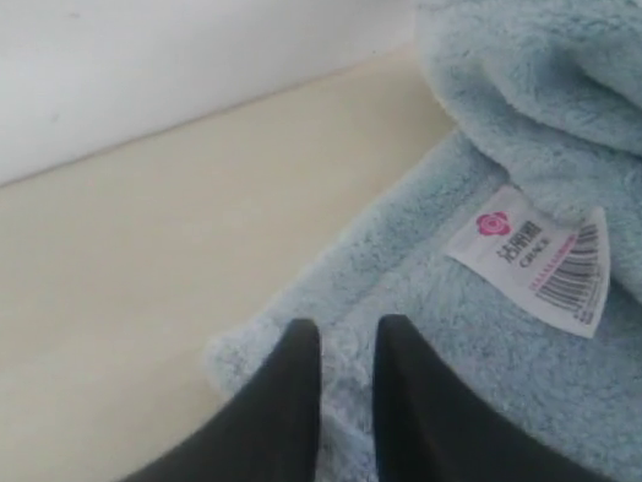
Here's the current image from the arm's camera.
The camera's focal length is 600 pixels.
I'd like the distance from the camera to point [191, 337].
approx. 15.9 cm

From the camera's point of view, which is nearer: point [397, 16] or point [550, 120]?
point [550, 120]

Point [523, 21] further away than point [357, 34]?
no

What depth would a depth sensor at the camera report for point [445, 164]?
approx. 16.5 cm

